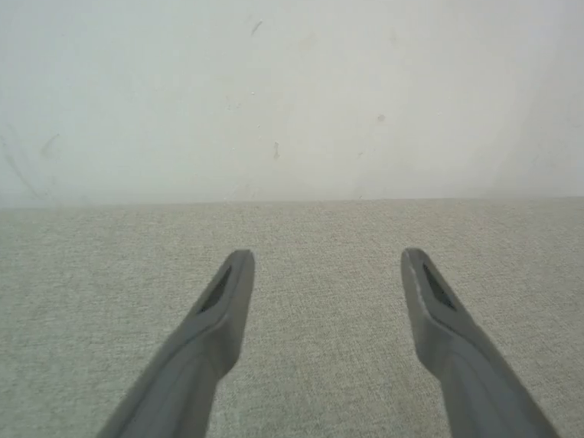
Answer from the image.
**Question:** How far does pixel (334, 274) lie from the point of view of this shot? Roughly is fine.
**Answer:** 250 mm

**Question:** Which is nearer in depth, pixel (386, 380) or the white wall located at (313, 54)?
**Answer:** pixel (386, 380)

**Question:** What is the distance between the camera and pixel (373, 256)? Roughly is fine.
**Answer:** 269 mm

